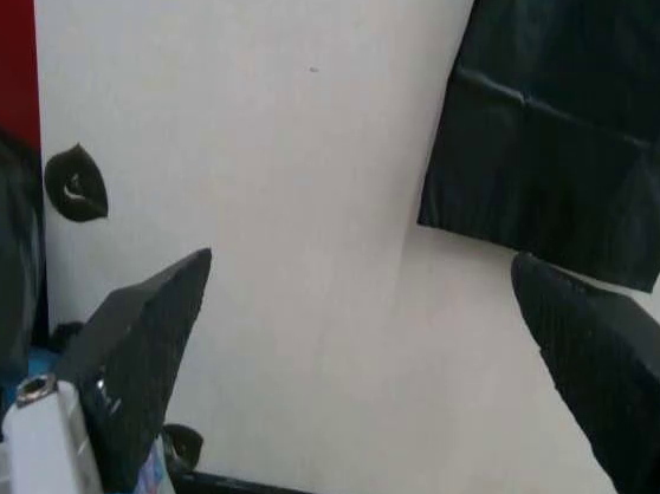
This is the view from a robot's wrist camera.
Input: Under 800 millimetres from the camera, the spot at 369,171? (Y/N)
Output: Y
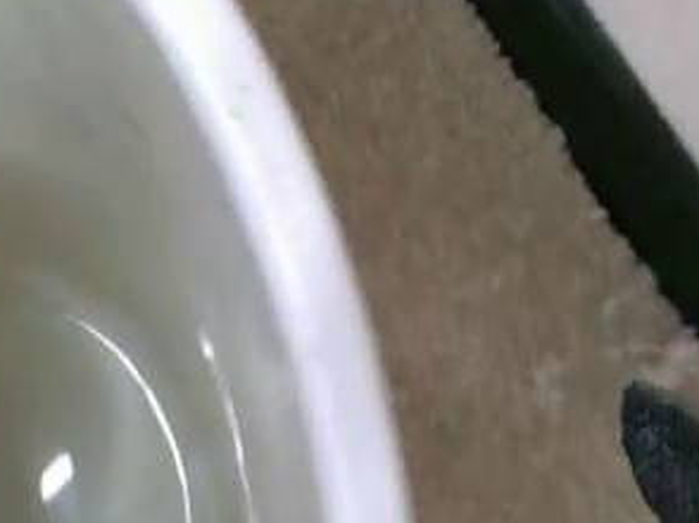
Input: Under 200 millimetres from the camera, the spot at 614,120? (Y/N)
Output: N
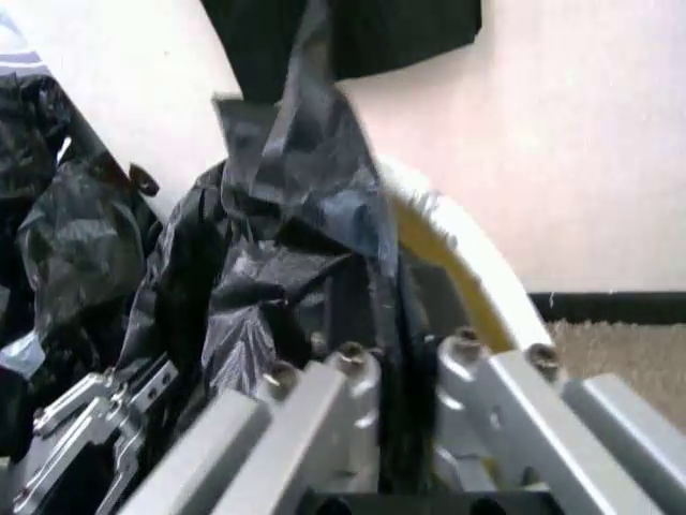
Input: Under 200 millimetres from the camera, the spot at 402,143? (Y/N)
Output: N
